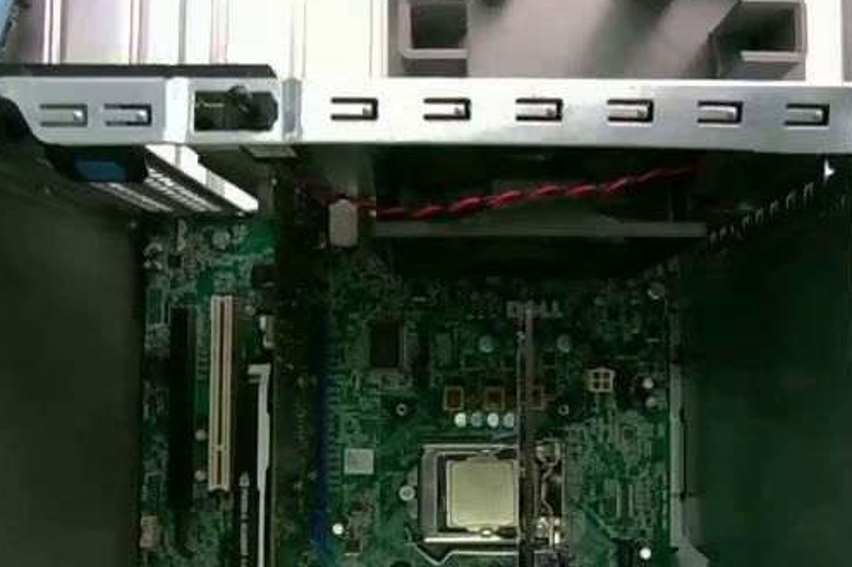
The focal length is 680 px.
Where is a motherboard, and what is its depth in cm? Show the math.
Pixel: (335, 473)
Opposite edges: (143, 463), (669, 463)
Size in pixels = 669 - 143 = 526 px
Real size ≈ 24.2 cm
Distance from the camera = focal length * real size / size in pixels = 680 * 24.2 / 526 = 31.3 cm
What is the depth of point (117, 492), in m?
0.29
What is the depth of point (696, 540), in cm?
30.5
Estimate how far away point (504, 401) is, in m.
0.32
